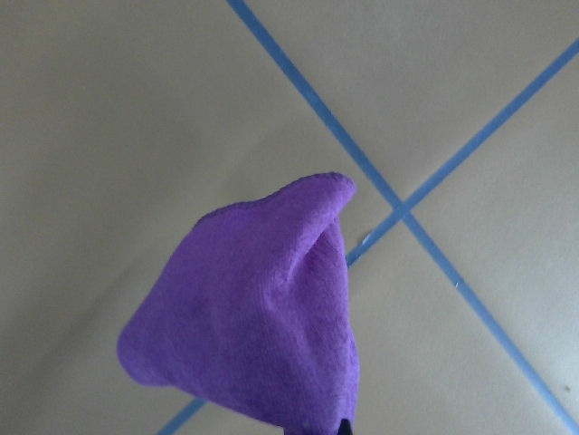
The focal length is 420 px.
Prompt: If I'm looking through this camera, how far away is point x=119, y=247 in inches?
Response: 12.5

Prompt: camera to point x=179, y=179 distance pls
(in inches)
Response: 12.6

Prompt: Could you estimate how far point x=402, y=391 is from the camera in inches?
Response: 15.0

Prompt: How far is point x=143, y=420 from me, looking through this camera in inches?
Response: 13.4

